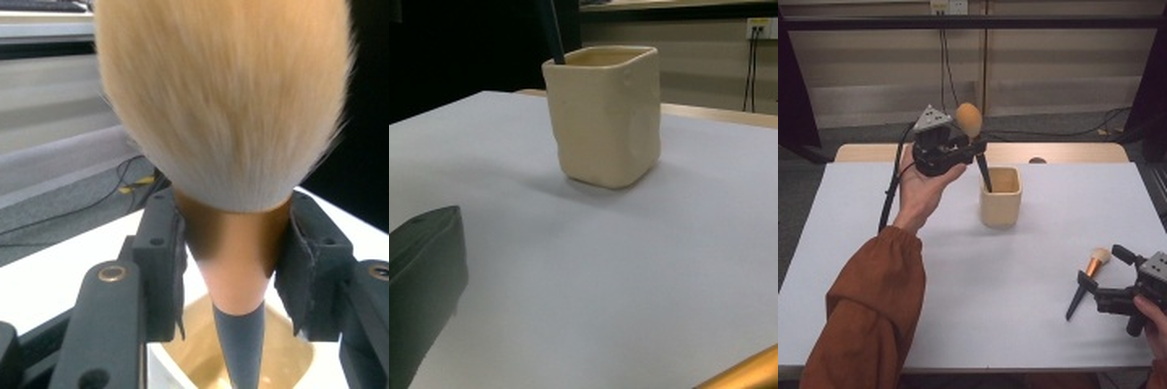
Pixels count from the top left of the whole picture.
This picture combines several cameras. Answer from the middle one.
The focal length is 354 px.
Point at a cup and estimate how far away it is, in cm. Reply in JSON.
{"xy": [605, 114], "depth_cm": 27.5}
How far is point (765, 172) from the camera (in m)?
0.319
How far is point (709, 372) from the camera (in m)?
0.166
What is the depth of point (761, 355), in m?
0.156
